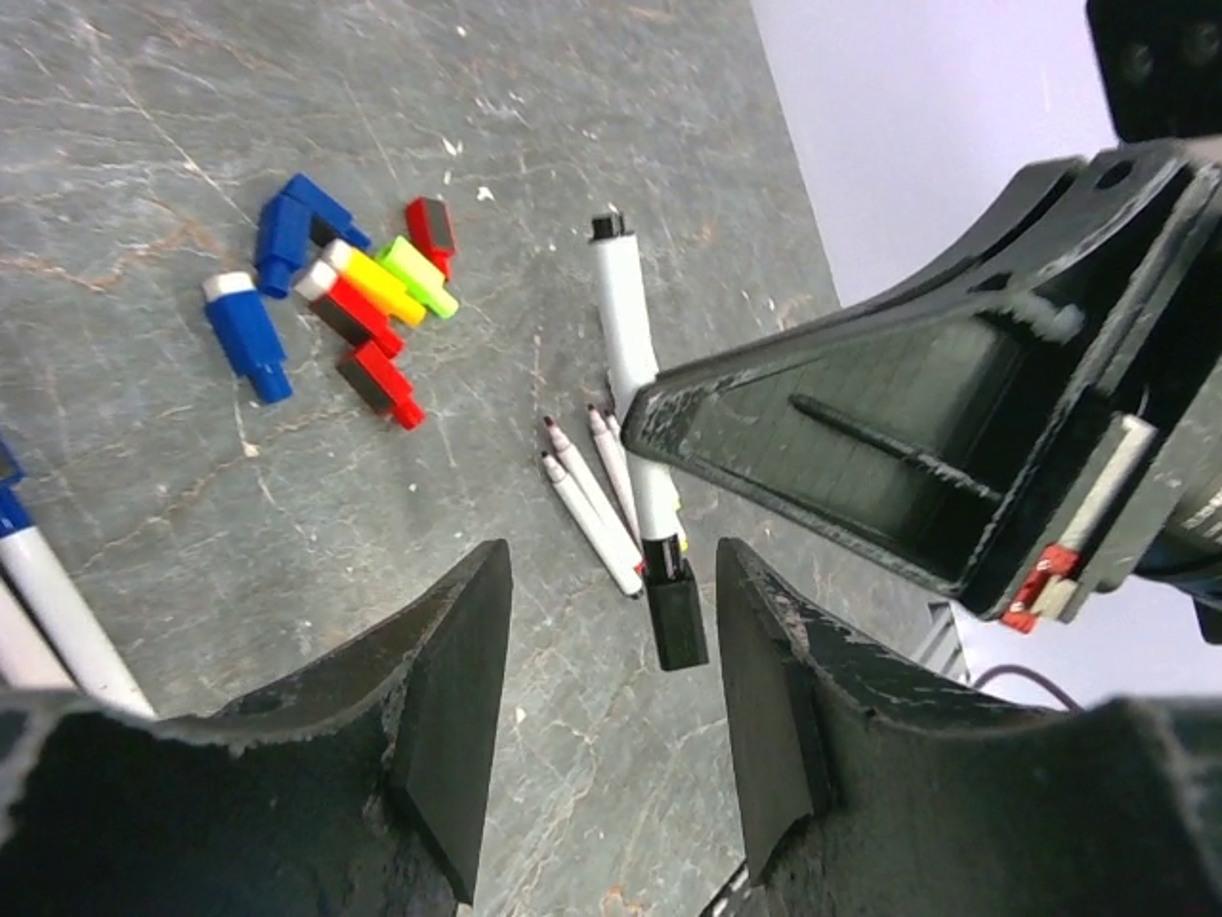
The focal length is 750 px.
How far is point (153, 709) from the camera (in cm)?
18.9
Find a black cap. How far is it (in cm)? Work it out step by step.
Location: (680, 644)
Edges: (671, 582), (685, 667)
Apparent span = √((685 − 671)² + (667 − 582)²) = 86 px
Real span ≈ 2.1 cm
Depth = focal length × real span / apparent span = 750 × 2.1 / 86 = 18.3 cm
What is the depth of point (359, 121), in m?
0.30
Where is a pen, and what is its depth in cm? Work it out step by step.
Location: (575, 501)
Edges: (544, 453), (637, 595)
Apparent span = √((637 − 544)² + (595 − 453)²) = 170 px
Real span ≈ 8.2 cm
Depth = focal length × real span / apparent span = 750 × 8.2 / 170 = 36.2 cm
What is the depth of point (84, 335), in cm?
19.8
